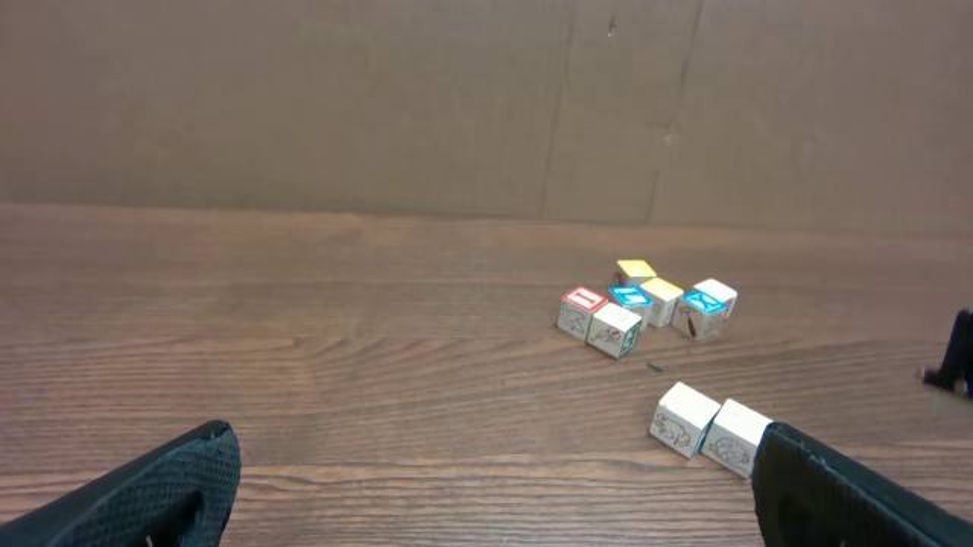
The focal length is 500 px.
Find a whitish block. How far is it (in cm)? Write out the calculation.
Pixel: (687, 409)
Edges: (669, 443), (697, 393)
Apparent size = sqrt((697 - 669)^2 + (443 - 393)^2) = 57 px
Real size: about 3.8 cm
Depth = focal length * real size / apparent size = 500 * 3.8 / 57 = 33.3 cm
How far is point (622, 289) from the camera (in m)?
0.436
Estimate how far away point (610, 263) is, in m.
0.548
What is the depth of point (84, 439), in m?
0.287
